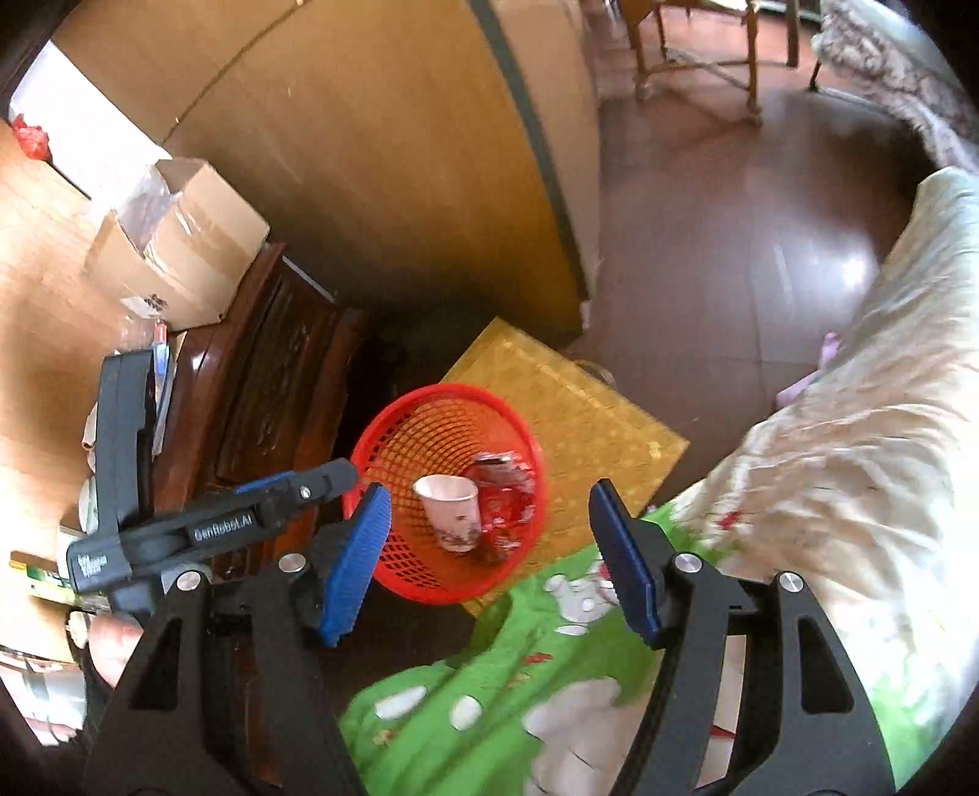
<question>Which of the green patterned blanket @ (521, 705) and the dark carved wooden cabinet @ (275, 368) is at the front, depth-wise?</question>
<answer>The green patterned blanket</answer>
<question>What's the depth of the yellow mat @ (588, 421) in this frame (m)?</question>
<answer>Roughly 0.489 m</answer>
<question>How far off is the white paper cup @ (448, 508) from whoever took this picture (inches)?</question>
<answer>Roughly 16.0 in</answer>
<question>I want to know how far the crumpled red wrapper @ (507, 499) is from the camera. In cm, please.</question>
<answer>Roughly 44.5 cm</answer>
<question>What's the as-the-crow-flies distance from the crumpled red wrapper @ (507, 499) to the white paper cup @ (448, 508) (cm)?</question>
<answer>Roughly 7.8 cm</answer>
